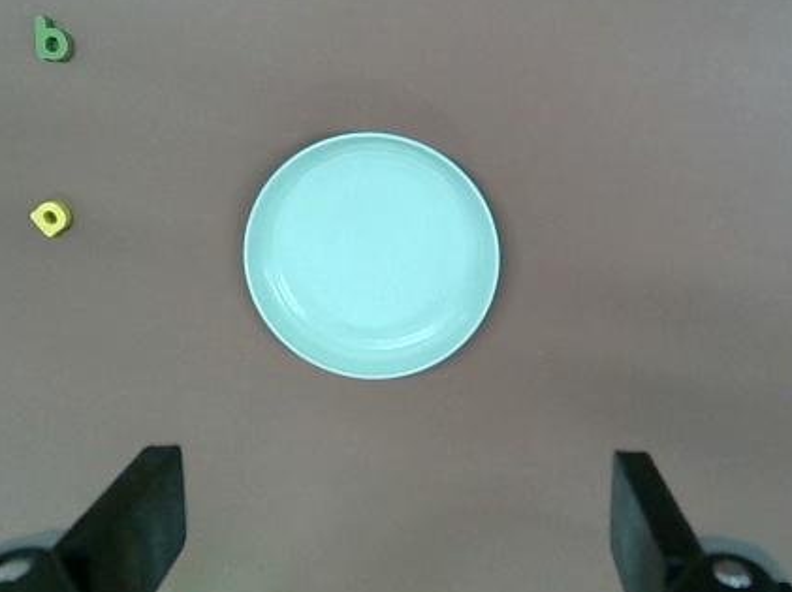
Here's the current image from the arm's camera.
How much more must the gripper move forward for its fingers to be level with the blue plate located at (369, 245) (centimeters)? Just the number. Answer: 42.0
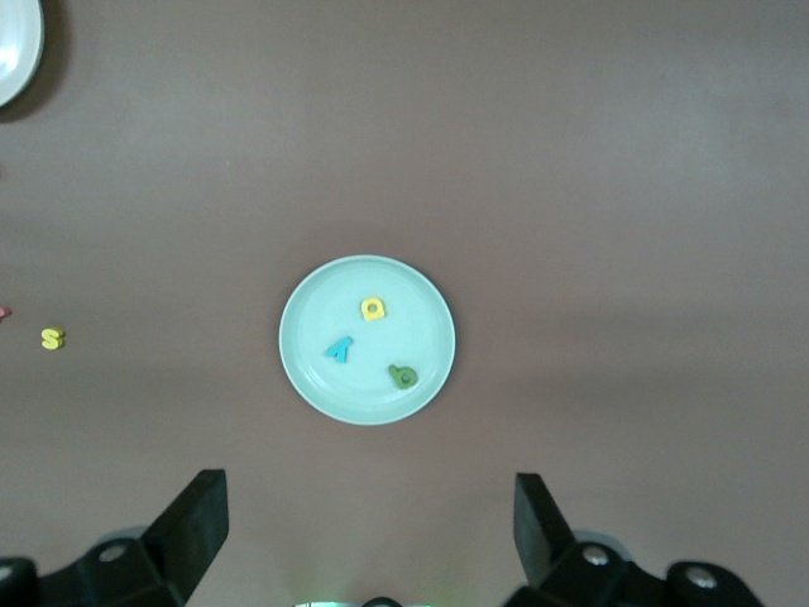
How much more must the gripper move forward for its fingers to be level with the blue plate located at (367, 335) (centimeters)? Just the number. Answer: 40.7
